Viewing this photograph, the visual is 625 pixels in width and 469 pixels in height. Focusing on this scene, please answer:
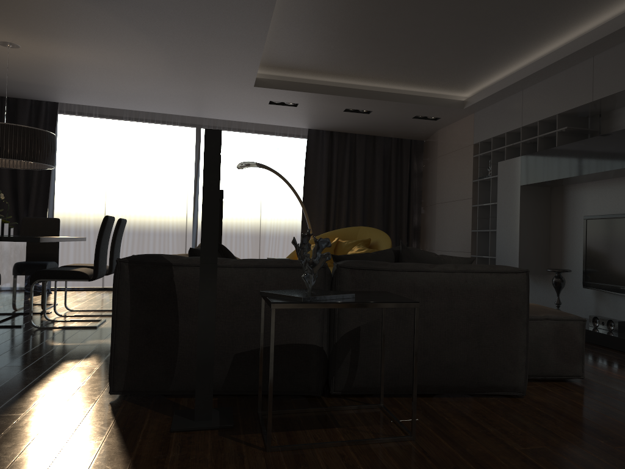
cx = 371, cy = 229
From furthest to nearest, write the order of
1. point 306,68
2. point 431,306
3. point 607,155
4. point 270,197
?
point 270,197 > point 306,68 > point 607,155 > point 431,306

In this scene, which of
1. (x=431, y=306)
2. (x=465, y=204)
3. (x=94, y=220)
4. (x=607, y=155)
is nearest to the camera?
(x=431, y=306)

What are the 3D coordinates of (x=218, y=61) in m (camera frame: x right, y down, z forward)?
(-1.47, -1.62, 5.19)

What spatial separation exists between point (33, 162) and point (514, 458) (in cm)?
466

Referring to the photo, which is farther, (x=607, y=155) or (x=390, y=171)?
(x=390, y=171)

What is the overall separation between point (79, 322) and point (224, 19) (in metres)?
2.97

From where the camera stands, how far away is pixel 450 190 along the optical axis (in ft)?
24.8

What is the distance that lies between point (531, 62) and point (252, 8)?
2.96 m

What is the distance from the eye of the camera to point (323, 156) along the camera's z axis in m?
8.41

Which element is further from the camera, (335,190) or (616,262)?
(335,190)

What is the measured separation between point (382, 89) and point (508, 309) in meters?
4.37

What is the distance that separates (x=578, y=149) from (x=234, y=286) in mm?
3559

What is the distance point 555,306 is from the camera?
5.79 m

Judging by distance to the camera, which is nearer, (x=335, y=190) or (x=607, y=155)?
(x=607, y=155)

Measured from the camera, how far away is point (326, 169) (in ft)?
27.5

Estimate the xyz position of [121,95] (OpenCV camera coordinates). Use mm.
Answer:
(-3056, -1634, 6572)

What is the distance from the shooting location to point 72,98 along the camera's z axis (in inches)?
266

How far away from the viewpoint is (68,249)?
7399 mm

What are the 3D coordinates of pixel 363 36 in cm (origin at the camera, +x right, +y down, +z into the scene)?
(-7, -177, 496)

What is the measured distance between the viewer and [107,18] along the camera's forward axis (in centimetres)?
423

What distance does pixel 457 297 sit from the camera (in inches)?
109

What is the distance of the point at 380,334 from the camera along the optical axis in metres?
2.71

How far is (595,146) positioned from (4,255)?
5.31 m
